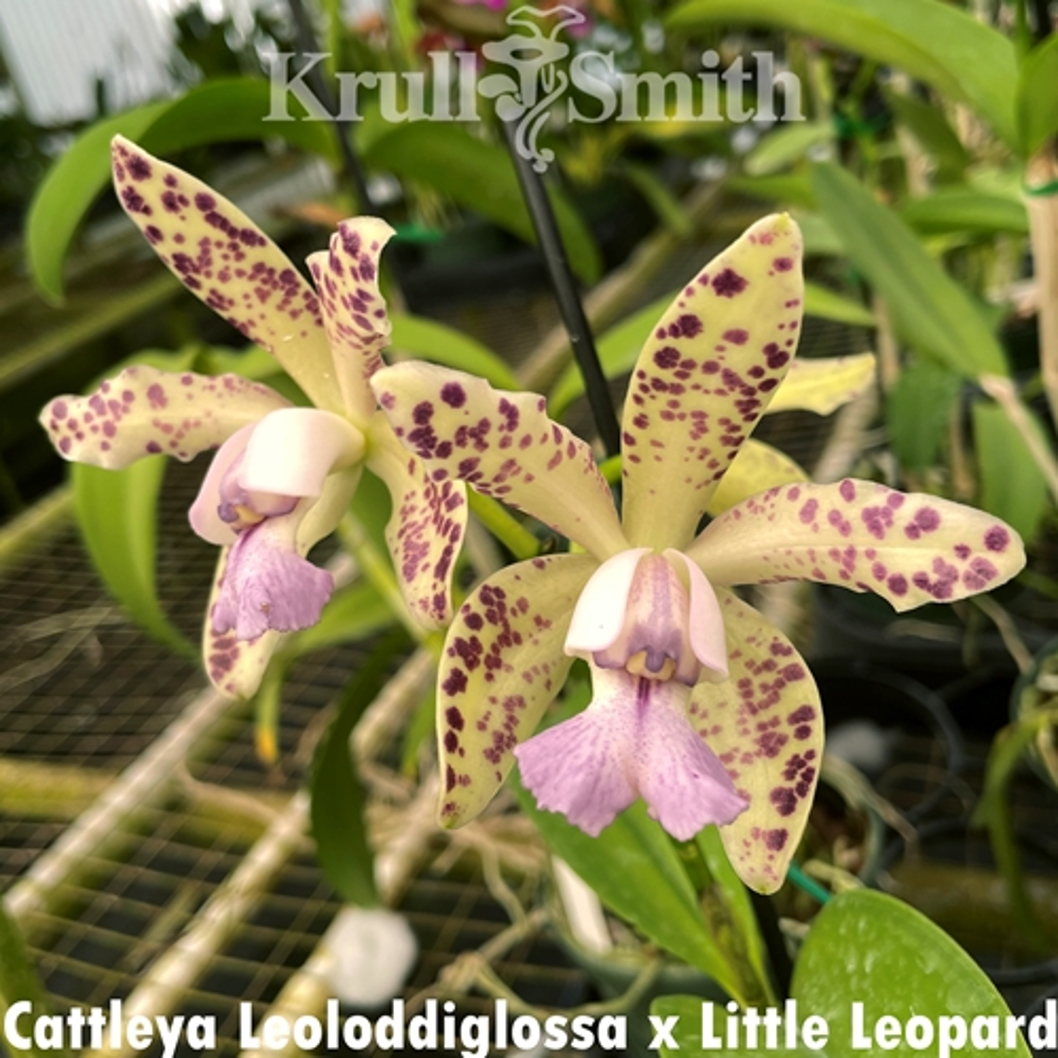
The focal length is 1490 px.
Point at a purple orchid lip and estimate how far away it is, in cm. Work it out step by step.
Position in the image: (269, 585)
Edge pixels: (238, 637), (295, 523)
Size in the image = √((295 − 238)² + (637 − 523)²) = 127 px
Real size ≈ 1.8 cm
Depth = focal length × real size ÷ size in the image = 1490 × 1.8 ÷ 127 = 21.1 cm
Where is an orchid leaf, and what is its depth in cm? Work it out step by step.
Position in the image: (130, 527)
Edge pixels: (136, 356), (153, 637)
Size in the image = √((153 − 136)² + (637 − 356)²) = 282 px
Real size ≈ 6.3 cm
Depth = focal length × real size ÷ size in the image = 1490 × 6.3 ÷ 282 = 33.3 cm
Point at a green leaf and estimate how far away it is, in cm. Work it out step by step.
Position in the image: (157, 138)
Edge pixels: (26, 225), (293, 100)
Size in the image = √((293 − 26)² + (225 − 100)²) = 295 px
Real size ≈ 6.1 cm
Depth = focal length × real size ÷ size in the image = 1490 × 6.1 ÷ 295 = 30.8 cm
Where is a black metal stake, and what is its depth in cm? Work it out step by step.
Position in the image: (566, 299)
Edge pixels: (511, 125), (616, 451)
Size in the image = √((616 − 511)² + (451 − 125)²) = 342 px
Real size ≈ 5.2 cm
Depth = focal length × real size ÷ size in the image = 1490 × 5.2 ÷ 342 = 22.7 cm
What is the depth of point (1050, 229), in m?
0.312
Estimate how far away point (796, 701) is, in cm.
21.7
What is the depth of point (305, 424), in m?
0.213
